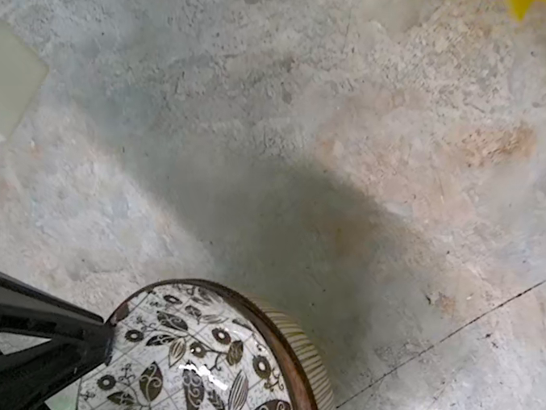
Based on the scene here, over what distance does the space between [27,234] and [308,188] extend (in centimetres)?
21.1

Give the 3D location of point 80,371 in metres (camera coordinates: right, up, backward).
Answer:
(-0.079, -0.065, -0.219)

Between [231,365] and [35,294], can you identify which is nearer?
[35,294]

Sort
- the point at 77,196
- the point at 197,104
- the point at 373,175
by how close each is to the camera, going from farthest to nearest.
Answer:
the point at 77,196
the point at 197,104
the point at 373,175

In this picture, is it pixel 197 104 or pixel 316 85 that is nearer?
pixel 316 85

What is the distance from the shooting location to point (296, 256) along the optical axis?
256mm

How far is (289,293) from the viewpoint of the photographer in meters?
0.258

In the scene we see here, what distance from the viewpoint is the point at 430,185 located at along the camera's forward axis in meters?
0.223

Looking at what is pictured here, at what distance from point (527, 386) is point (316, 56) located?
15.5 cm

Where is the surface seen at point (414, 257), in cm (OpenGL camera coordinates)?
(5.9, -2.1, -22.6)

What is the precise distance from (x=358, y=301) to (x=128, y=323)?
0.331 feet

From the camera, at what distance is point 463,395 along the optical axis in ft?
0.705

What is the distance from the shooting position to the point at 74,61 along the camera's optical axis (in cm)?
33.2

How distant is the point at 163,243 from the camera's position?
0.300m

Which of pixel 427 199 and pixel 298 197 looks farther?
pixel 298 197

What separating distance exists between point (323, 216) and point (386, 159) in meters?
0.037

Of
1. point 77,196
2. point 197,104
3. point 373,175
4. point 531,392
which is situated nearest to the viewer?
point 531,392

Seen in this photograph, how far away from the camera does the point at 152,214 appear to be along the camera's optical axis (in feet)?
0.996

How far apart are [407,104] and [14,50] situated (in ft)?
0.470

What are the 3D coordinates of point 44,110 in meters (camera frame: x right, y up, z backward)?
(-0.138, 0.051, -0.347)

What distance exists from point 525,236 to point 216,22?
16.8 cm

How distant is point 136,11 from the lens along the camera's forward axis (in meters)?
0.305

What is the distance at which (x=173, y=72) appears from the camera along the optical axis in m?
0.293
